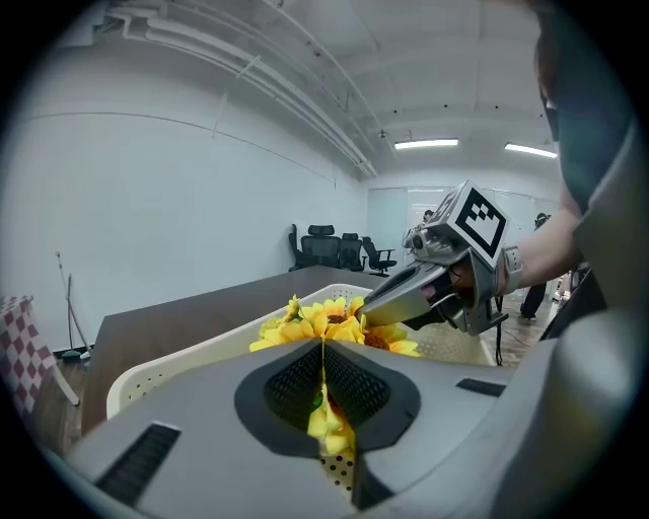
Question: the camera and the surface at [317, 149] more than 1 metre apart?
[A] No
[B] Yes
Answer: [B]

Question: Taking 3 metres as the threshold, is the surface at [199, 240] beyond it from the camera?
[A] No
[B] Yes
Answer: [A]

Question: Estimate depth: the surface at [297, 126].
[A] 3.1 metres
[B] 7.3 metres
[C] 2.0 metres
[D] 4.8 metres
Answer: [C]

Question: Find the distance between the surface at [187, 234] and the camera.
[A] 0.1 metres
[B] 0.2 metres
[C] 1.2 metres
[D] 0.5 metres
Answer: [C]

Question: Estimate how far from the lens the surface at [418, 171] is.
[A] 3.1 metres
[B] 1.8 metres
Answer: [A]

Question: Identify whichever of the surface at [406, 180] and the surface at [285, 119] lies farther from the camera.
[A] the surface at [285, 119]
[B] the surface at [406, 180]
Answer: [B]

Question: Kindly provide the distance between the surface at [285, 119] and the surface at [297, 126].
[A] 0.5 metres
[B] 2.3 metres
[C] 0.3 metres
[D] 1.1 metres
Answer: [C]

